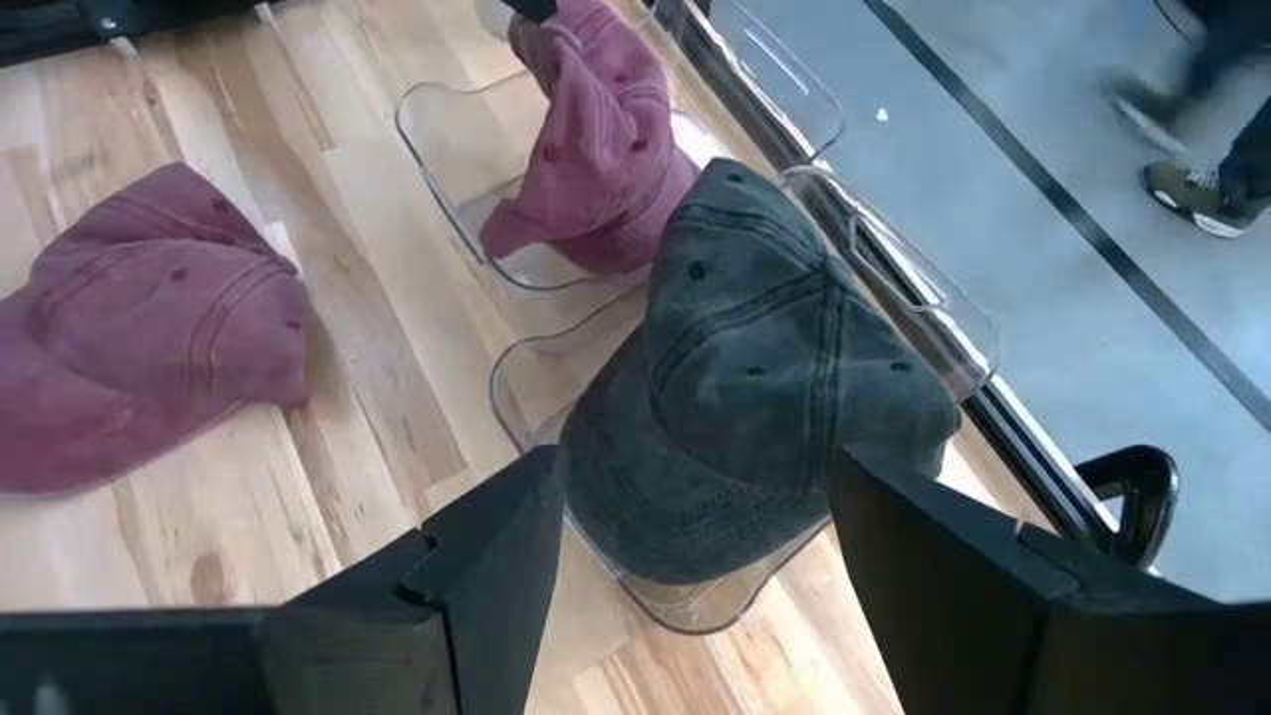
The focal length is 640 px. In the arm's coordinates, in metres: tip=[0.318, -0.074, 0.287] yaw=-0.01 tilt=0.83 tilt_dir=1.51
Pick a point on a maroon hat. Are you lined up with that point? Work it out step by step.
Maroon hat: pixel (155, 316)
Where the gripper would land if it went straight down: (636, 620)
Error right in the image ≈ -0.269 m
Error up in the image ≈ 0.143 m
Image right, in the arm's axes = (cos(yaw), sin(yaw)) = (cos(-0.01), sin(-0.01)) = (1.000, -0.010)
Image up, in the arm's axes = (-sin(yaw), cos(yaw)) = (0.010, 1.000)
Move = error right * image right + error up * image up = -0.269 * (1.000, -0.010) + 0.143 * (0.010, 1.000) = (-0.268, 0.146) m
New position = tip + move = (0.318, -0.074) + (-0.268, 0.146) = (0.050, 0.072) m
Distance to move = sqrt((-0.268)^2 + 0.146^2) = 0.305 m
Lined up (within 0.02 m)? 0.305 >= 0.02, so no
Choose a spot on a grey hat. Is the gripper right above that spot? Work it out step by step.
Grey hat: pixel (765, 374)
Where the gripper would land if it went straight down: (636, 620)
Error right in the image ≈ 0.054 m
Error up in the image ≈ 0.098 m
Image right, in the arm's axes = (cos(yaw), sin(yaw)) = (cos(-0.01), sin(-0.01)) = (1.000, -0.010)
Image up, in the arm's axes = (-sin(yaw), cos(yaw)) = (0.010, 1.000)
Move = error right * image right + error up * image up = 0.054 * (1.000, -0.010) + 0.098 * (0.010, 1.000) = (0.055, 0.097) m
New position = tip + move = (0.318, -0.074) + (0.055, 0.097) = (0.373, 0.023) m
Distance to move = sqrt(0.055^2 + 0.097^2) = 0.112 m
Lined up (within 0.02 m)? 0.112 >= 0.02, so no
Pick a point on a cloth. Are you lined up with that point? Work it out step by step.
Cloth: pixel (610, 175)
Where the gripper would land if it went straight down: (636, 620)
Error right in the image ≈ -0.023 m
Error up in the image ≈ 0.200 m
Image right, in the arm's axes = (cos(yaw), sin(yaw)) = (cos(-0.01), sin(-0.01)) = (1.000, -0.010)
Image up, in the arm's axes = (-sin(yaw), cos(yaw)) = (0.010, 1.000)
Move = error right * image right + error up * image up = -0.023 * (1.000, -0.010) + 0.200 * (0.010, 1.000) = (-0.021, 0.200) m
New position = tip + move = (0.318, -0.074) + (-0.021, 0.200) = (0.297, 0.126) m
Distance to move = sqrt((-0.021)^2 + 0.200^2) = 0.201 m
Lined up (within 0.02 m)? 0.201 >= 0.02, so no
